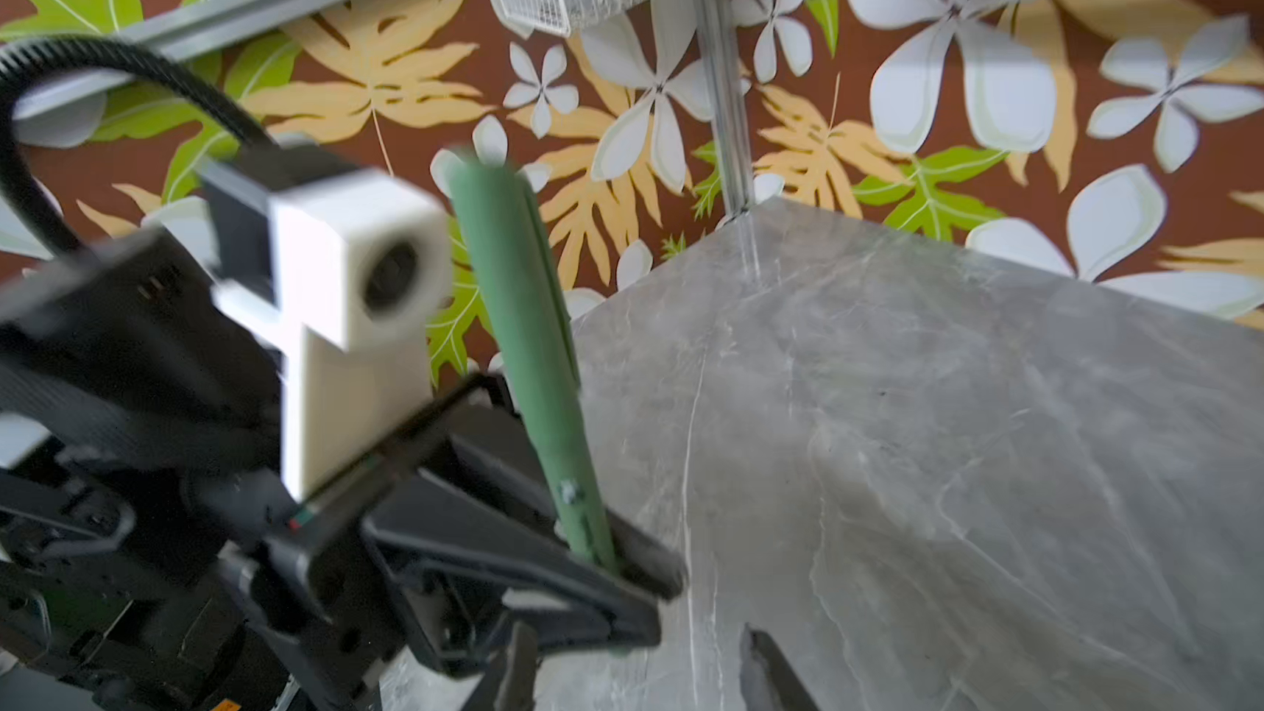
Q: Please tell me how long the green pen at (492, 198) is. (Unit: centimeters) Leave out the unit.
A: 9.5
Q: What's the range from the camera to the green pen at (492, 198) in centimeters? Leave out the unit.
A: 8.5
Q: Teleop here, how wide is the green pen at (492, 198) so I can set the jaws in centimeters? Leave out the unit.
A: 1.5
